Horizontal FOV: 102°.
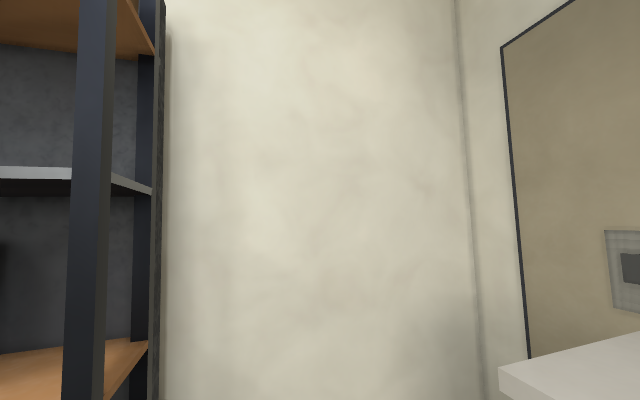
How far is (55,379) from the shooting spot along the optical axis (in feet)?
2.10

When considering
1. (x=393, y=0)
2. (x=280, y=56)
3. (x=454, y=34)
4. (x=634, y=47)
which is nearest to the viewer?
(x=634, y=47)

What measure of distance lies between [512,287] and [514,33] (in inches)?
50.42

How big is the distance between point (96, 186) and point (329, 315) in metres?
1.05

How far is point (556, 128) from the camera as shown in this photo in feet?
3.64

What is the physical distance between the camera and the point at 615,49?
935mm

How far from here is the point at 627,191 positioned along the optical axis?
0.91m

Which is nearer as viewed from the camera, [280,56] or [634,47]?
[634,47]

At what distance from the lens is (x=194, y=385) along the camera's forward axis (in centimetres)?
106.4

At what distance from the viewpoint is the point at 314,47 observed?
1.35 m

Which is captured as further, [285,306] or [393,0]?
[393,0]

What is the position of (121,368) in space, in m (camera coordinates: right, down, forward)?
(-0.521, 0.442, 0.681)

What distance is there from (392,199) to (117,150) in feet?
4.02

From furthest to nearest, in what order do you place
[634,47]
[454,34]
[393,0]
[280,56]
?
[454,34], [393,0], [280,56], [634,47]

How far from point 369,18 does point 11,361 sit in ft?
6.62

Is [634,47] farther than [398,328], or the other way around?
[398,328]

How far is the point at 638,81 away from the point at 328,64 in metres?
1.19

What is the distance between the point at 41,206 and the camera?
0.84 metres

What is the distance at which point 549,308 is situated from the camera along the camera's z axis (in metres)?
1.14

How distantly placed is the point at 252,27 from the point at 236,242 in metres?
1.04

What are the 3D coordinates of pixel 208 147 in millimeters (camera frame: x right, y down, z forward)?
(-498, -235, 1159)

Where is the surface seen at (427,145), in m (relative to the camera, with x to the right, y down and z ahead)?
(0.626, -0.317, 1.510)

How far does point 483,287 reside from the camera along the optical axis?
4.845 feet
